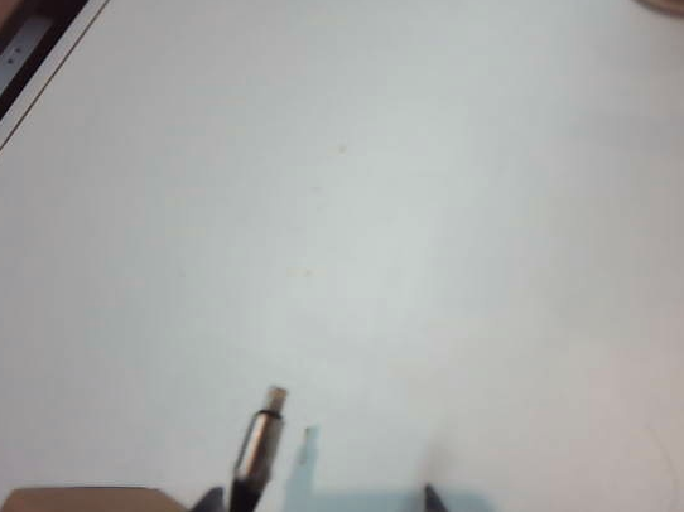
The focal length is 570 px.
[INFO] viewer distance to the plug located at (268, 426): 0.149 m
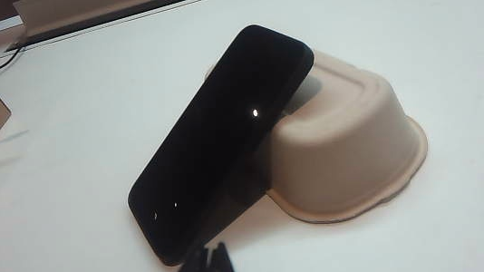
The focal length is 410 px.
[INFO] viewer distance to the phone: 0.259 m
